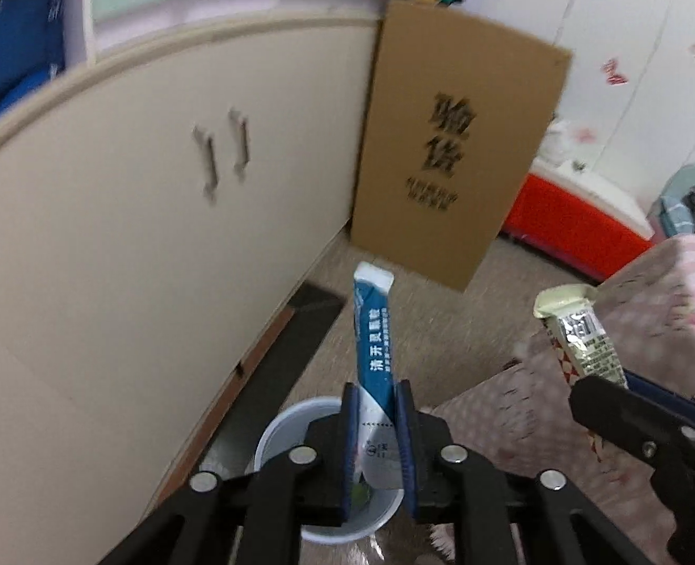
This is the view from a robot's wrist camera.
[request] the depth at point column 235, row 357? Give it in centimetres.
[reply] ~71.9 centimetres
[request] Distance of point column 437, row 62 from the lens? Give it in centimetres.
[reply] ~59.2 centimetres
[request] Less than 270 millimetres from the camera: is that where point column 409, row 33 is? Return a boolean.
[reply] False
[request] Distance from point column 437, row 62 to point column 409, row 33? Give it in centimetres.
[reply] ~9.6 centimetres
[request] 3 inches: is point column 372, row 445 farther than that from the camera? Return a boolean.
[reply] True
